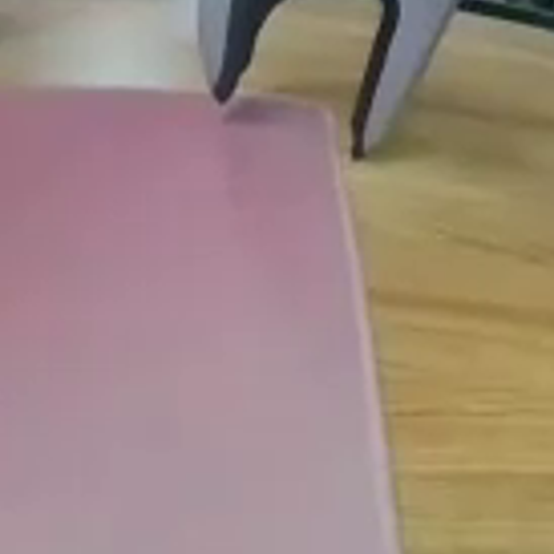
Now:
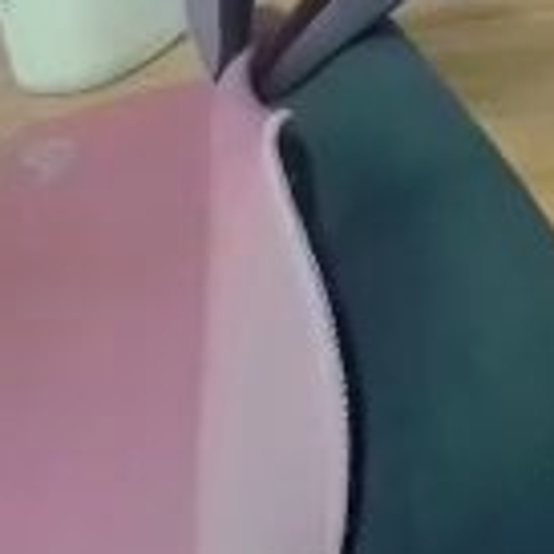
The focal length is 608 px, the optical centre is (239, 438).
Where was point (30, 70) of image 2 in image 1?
out of view
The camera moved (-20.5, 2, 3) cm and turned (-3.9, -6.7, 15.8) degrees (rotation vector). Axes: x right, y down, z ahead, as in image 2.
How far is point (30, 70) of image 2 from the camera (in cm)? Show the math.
Match in image 1: out of view, so can't triangulate
Depth ≈ 36.4 cm
